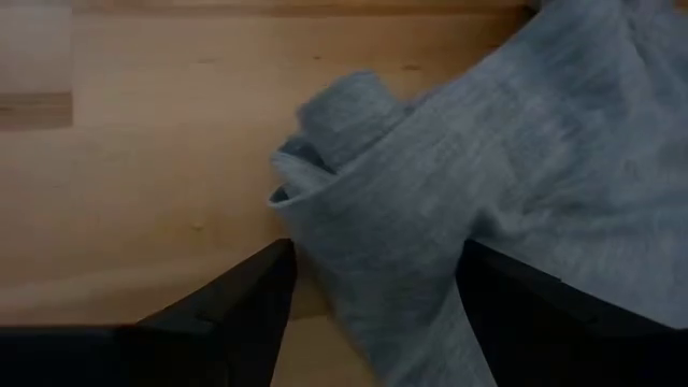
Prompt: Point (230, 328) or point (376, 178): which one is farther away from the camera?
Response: Point (376, 178).

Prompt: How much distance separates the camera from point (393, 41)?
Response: 5.7 inches.

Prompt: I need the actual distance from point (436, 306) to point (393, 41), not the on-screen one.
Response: 4.2 inches.

